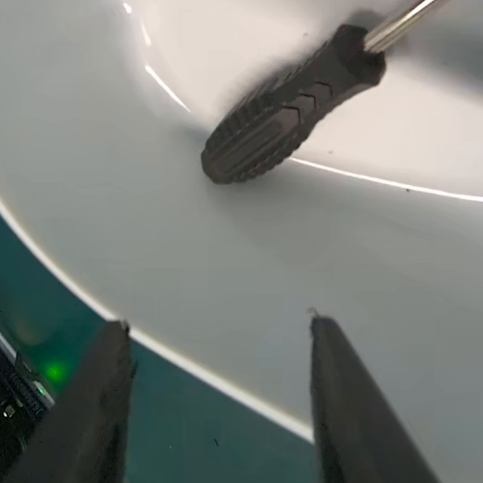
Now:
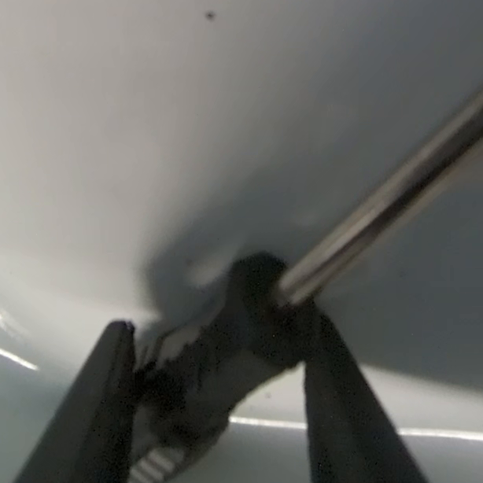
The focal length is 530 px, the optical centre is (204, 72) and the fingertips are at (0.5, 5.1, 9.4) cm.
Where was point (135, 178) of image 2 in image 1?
out of view
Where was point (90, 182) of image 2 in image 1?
out of view
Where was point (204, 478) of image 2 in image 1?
[265, 195]
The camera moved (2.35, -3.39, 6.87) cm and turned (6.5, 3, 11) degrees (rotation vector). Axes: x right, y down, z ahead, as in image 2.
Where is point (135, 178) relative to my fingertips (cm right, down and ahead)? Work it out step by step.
In image 1: out of view, so can't triangulate
Depth ≈ 9.4 cm
Right of the camera ≈ -1.2 cm
Down from the camera ≈ 1.7 cm
Offset = (right, down, depth) - fingertips = (-1.2, 1.7, 9.4) - (0.5, 5.1, 9.4) = (-1.7, -3.4, 0.0) cm
Between the fingers? no
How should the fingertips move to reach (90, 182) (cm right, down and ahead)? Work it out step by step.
In image 1: out of view, so can't triangulate
Depth ≈ 9.6 cm
Right of the camera = (x - centre x) · depth / focal length = (90 - 204) · 9.6 / 530 = -2.1 cm
Down from the camera = (y - centre y) · depth / focal length = (182 - 72) · 9.6 / 530 = 2.0 cm
Offset = (right, down, depth) - fingertips = (-2.1, 2.0, 9.6) - (0.5, 5.1, 9.4) = (-2.6, -3.1, 0.2) cm
Between the fingers? no
